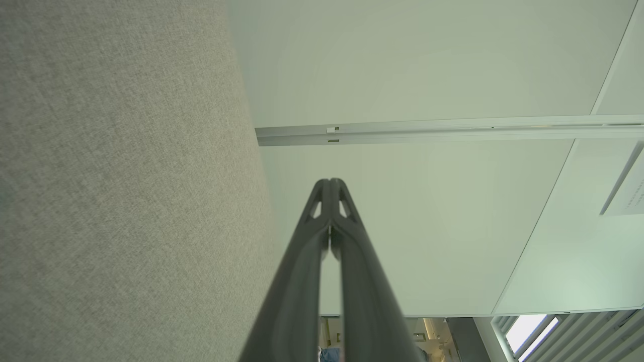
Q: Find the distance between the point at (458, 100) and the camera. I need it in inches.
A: Looks like 25.7 inches.
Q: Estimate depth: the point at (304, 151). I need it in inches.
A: 29.5 inches from the camera.
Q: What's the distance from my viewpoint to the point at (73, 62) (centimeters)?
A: Somewhere near 12.8 centimeters.
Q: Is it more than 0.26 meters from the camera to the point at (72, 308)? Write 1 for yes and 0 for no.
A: 0
